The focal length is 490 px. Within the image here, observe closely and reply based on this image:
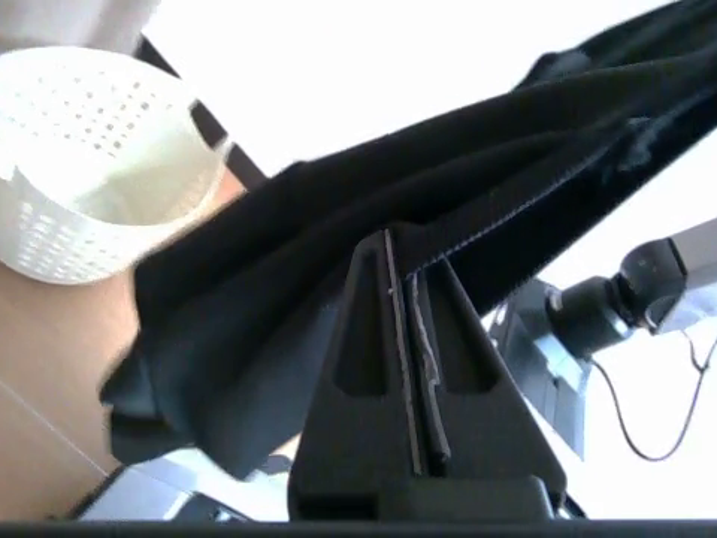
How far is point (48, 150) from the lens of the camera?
1.066 meters

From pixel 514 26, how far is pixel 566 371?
2.598 feet

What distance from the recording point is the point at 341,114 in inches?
50.28

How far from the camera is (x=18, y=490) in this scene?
2.667ft

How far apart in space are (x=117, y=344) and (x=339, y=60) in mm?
844

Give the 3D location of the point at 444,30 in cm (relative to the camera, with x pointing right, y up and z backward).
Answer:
(19.3, 53.4, -107.3)

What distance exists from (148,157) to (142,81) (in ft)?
0.603

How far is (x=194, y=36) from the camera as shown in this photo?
1315mm

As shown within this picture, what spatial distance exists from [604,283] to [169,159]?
0.950 m

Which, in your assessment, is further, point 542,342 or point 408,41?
point 408,41

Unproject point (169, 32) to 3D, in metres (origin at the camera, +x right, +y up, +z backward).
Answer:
(-0.524, 0.659, -1.337)

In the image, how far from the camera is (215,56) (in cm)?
132.2

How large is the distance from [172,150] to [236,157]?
0.389 m

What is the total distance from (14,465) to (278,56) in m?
1.064

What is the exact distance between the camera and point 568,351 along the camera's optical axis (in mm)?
560

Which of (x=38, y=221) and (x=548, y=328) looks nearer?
(x=548, y=328)

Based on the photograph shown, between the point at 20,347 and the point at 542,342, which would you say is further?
the point at 20,347

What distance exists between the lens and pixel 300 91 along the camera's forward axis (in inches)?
50.66

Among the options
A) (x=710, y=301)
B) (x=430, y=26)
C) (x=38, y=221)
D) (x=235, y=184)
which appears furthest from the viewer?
(x=235, y=184)

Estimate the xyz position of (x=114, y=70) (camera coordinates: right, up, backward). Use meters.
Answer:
(-0.494, 0.402, -0.974)

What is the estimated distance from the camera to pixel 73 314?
1.013 meters

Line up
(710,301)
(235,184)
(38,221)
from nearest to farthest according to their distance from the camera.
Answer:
(710,301) → (38,221) → (235,184)

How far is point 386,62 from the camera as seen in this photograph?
3.800 feet
